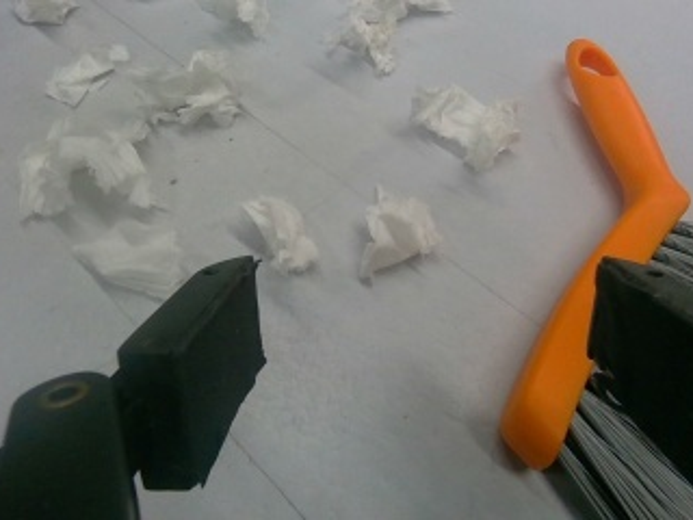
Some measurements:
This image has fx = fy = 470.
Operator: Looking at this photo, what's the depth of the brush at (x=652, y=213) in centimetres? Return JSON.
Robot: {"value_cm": 16.4}
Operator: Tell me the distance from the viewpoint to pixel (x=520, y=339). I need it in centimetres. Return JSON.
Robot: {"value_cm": 15.2}
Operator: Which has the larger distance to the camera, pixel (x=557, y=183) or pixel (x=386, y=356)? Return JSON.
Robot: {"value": "pixel (x=557, y=183)"}
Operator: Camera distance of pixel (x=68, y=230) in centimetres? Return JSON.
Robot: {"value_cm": 18.0}
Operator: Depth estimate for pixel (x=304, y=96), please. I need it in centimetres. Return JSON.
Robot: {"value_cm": 22.4}
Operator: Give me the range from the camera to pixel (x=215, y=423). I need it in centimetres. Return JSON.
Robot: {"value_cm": 7.6}
